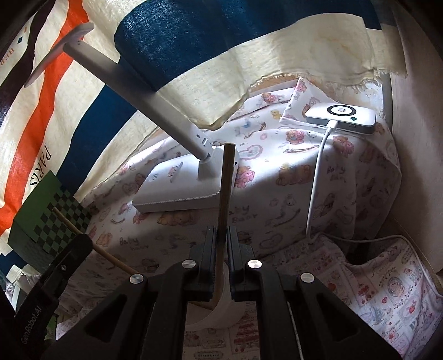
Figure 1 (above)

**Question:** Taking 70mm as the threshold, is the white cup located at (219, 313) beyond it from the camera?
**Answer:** Yes

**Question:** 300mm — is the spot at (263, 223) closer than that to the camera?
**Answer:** Yes

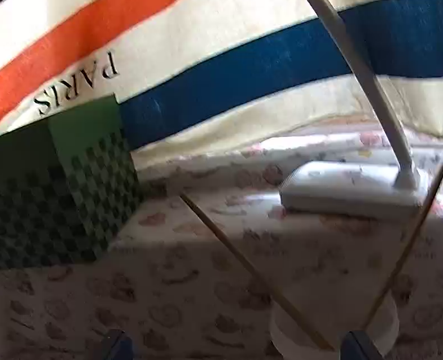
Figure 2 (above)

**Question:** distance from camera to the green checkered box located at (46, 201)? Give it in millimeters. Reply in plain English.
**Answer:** Maybe 271mm.

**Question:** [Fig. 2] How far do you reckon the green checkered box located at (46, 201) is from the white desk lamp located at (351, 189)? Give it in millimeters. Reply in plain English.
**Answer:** About 257mm apart.

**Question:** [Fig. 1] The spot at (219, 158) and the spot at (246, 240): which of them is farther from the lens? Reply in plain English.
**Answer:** Looks like the spot at (246, 240).

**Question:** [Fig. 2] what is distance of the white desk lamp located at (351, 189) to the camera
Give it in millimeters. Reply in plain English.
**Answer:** I'd say 274mm.

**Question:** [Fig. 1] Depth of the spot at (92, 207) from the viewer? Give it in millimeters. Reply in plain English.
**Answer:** The depth is 263mm.

